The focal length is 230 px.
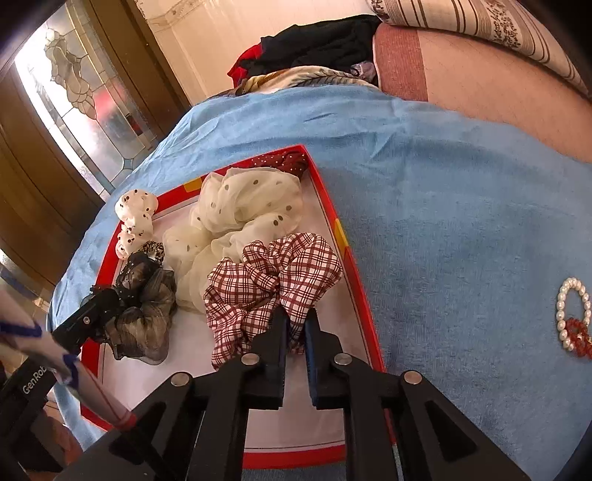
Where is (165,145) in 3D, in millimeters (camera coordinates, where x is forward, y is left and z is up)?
(467, 324, 281)

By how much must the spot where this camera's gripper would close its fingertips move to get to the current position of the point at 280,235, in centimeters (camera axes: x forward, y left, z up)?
(3.2, 1.0, 5.1)

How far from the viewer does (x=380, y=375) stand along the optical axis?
0.230 feet

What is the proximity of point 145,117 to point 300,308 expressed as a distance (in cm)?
104.5

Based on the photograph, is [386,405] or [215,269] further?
[215,269]

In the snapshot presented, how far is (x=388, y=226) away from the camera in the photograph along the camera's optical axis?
172 millimetres

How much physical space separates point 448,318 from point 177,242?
0.207 metres

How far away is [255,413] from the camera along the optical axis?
0.377 feet

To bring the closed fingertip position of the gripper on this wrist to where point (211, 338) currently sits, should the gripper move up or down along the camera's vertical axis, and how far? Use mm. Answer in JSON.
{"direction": "down", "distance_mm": 24}

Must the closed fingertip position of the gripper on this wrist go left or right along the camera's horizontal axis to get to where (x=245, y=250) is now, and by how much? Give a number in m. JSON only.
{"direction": "left", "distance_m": 0.028}

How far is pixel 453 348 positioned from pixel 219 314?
148 millimetres

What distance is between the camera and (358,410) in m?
0.052

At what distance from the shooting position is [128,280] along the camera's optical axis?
5.41 inches

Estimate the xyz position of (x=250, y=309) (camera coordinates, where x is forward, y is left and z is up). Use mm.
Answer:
(126, 24, -31)

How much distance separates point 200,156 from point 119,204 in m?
0.205

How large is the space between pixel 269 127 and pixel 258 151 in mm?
88

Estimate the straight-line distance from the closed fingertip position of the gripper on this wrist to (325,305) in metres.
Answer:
0.027

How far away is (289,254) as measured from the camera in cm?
12.8

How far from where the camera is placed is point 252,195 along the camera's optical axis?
16.3cm

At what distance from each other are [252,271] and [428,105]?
1.407ft

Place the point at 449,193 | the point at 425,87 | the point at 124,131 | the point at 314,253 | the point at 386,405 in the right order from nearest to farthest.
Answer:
the point at 386,405 → the point at 314,253 → the point at 449,193 → the point at 425,87 → the point at 124,131

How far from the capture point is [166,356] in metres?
0.145

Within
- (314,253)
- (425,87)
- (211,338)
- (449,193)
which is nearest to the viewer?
(314,253)

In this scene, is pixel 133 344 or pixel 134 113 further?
pixel 134 113

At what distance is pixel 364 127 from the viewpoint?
0.270 metres

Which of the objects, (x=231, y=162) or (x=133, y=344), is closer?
(x=133, y=344)

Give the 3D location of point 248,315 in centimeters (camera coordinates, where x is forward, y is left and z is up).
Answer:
(11.9, 2.4, -3.3)
